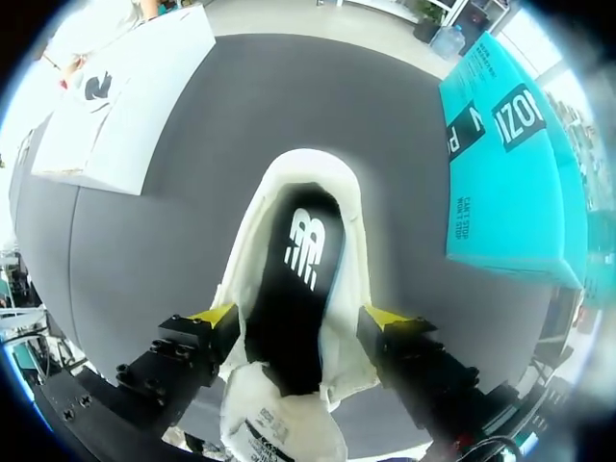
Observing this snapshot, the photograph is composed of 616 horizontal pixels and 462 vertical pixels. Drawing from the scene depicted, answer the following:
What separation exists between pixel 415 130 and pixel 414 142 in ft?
0.07

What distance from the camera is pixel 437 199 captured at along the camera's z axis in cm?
20.1

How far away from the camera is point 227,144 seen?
19.9cm

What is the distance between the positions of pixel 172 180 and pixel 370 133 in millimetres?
234

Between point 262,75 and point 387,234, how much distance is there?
25.2 centimetres

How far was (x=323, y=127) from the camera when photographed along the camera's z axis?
0.663 feet

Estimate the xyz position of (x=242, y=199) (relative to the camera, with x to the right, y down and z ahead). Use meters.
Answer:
(-0.060, -0.034, 0.197)

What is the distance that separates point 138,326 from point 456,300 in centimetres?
42.5

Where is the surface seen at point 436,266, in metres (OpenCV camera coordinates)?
(0.157, 0.038, 0.197)

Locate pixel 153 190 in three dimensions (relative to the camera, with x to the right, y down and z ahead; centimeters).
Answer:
(-18.0, -5.3, 19.5)

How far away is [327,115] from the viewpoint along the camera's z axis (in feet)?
0.67

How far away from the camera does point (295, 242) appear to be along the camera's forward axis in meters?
0.16

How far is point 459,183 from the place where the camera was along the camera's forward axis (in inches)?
7.07

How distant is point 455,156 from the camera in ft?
0.61

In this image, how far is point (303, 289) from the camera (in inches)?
6.18

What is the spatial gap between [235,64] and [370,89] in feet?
0.64

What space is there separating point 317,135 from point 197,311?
0.761 feet

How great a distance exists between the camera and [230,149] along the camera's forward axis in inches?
7.84
